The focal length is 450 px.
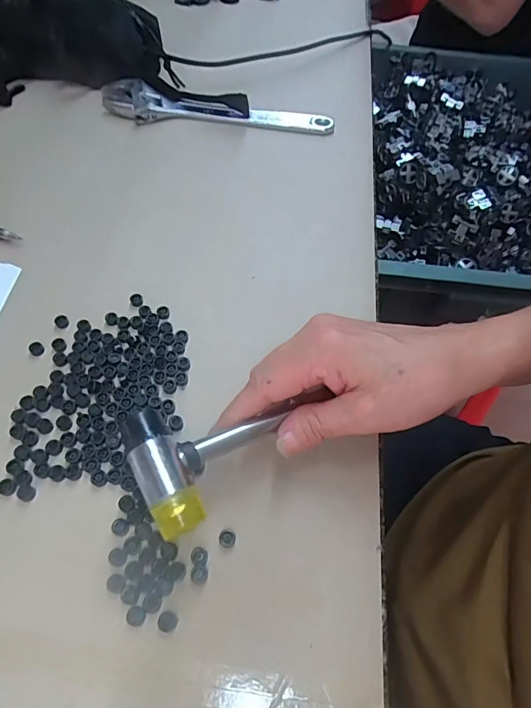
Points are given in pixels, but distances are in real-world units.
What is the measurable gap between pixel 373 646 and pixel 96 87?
571 millimetres

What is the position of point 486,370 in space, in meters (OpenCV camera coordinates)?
(0.116, 0.008, 0.238)

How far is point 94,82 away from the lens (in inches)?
19.52

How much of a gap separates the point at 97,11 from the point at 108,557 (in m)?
0.530

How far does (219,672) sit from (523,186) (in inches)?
24.31

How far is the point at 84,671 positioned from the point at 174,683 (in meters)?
0.044

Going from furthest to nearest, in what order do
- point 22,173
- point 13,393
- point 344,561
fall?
point 22,173 > point 13,393 > point 344,561

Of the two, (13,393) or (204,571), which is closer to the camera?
(204,571)

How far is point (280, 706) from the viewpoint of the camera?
213mm

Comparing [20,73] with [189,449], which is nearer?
[189,449]

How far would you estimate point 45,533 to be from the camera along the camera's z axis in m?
0.250

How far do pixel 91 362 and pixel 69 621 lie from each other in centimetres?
15.3

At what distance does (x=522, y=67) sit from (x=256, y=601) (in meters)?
0.888

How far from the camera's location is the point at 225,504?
0.851ft

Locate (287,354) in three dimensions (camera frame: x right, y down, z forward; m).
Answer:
(0.012, 0.001, 0.245)

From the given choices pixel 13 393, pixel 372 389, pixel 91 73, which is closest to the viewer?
pixel 372 389

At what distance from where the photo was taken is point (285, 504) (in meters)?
0.264

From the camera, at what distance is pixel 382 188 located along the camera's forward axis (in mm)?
538

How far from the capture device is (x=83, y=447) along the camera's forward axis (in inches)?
10.88

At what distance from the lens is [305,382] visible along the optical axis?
0.237m

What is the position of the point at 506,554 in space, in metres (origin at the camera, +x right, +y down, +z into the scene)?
(0.135, 0.112, 0.253)

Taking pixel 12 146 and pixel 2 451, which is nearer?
pixel 2 451

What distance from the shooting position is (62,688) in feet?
0.706
